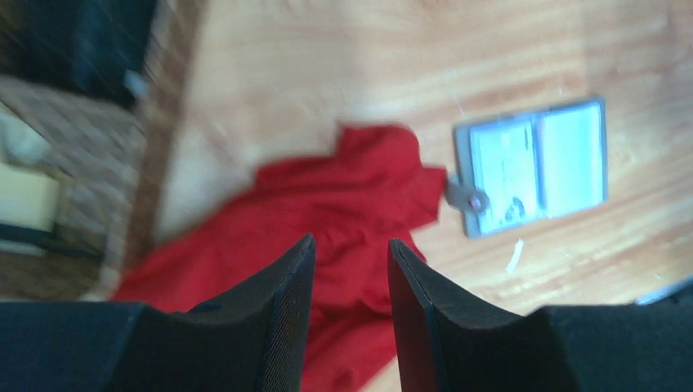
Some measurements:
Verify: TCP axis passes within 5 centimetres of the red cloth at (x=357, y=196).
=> No
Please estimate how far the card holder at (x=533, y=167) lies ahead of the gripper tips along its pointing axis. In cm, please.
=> Around 14.9 centimetres to go.
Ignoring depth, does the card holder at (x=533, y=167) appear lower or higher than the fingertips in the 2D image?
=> In the 2D image, the card holder at (x=533, y=167) appears higher than the fingertips.
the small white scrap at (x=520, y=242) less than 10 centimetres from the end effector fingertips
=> No
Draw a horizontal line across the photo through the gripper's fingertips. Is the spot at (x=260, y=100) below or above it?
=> The spot at (x=260, y=100) appears above the gripper's fingertips in the photo.
